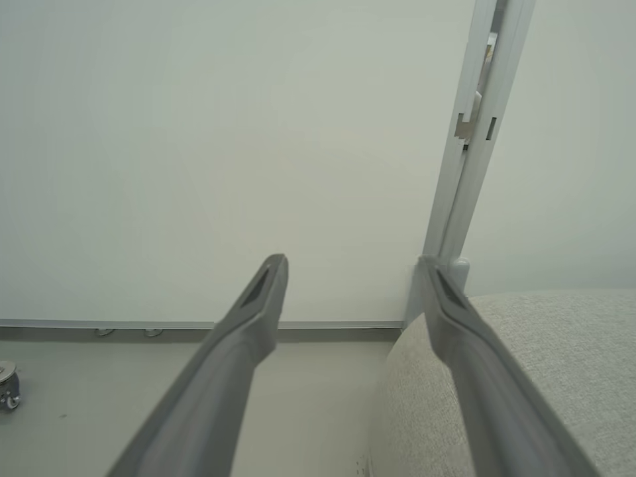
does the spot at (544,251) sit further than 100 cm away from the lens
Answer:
No
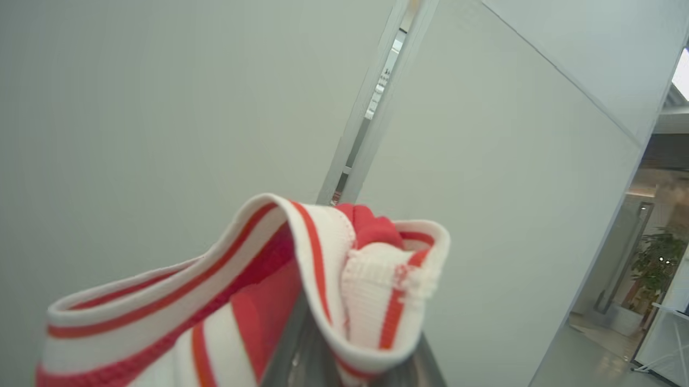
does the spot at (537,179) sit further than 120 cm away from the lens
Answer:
No
